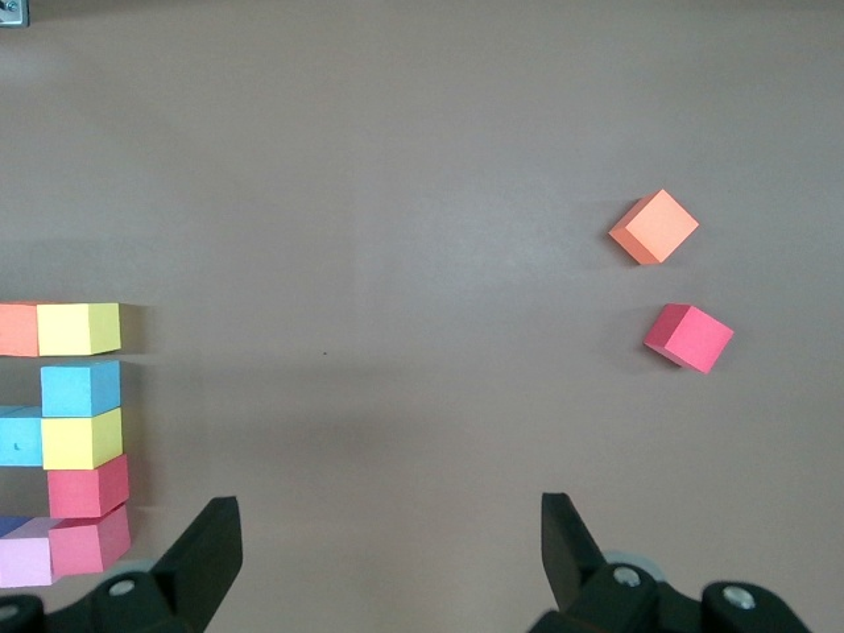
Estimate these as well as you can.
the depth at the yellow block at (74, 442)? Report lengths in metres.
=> 0.605 metres
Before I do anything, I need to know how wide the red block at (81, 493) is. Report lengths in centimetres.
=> 5.8 centimetres
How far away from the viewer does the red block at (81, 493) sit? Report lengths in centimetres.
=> 61.1 centimetres
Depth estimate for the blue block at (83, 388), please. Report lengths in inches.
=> 23.7 inches
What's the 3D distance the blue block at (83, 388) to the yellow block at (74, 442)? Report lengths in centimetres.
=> 6.6 centimetres
